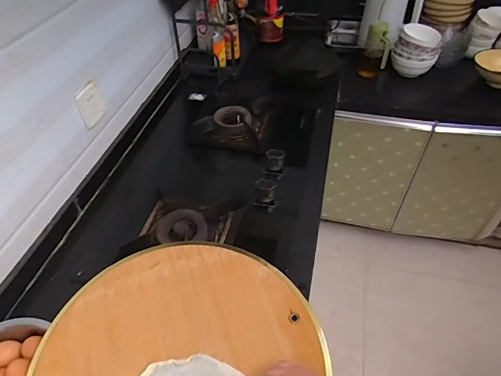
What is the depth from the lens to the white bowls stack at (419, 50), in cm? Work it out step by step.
Opposite edges: (411, 22), (411, 78)
True span parallel to the image plane ≈ 19.9 cm
Apparent span = 78 − 22 = 56 px
Focal length ≈ 360 px
Distance = focal length × true span / apparent span = 360 × 19.9 / 56 = 127.9 cm
